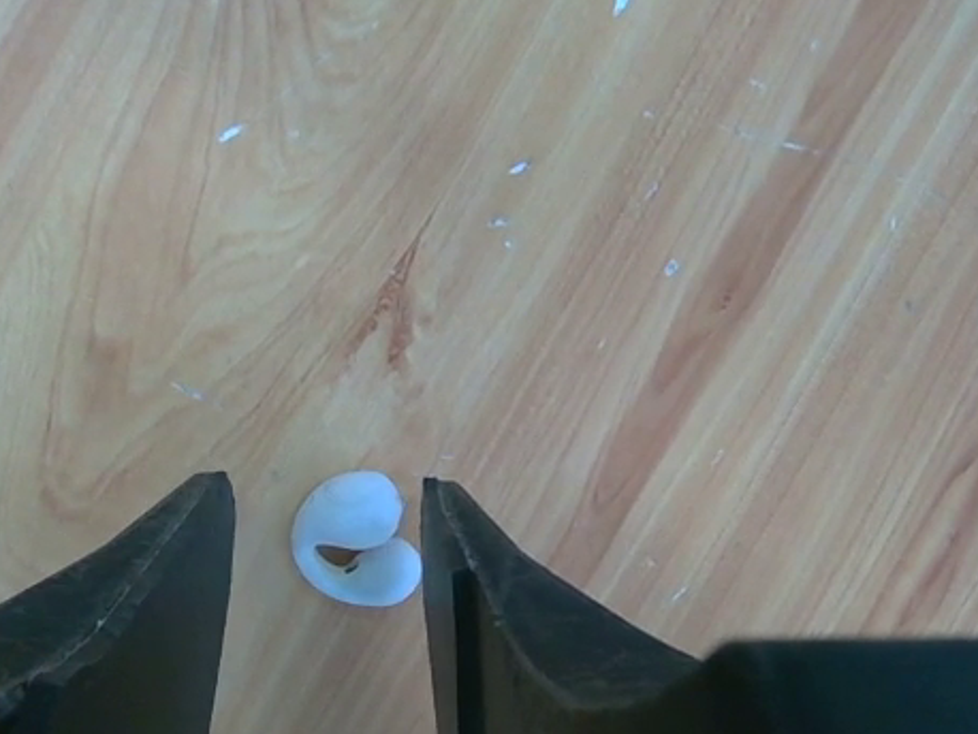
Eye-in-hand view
Q: How far forward must the end effector still travel before its fingertips draw even with the white earbud at 346,517, in mm? Leave out the unit.
A: 15
Q: Find the left/right offset of the white earbud at 346,517 relative to the tips of the gripper. (Unit: mm) Leave out the unit. Count right as positive.
A: 3
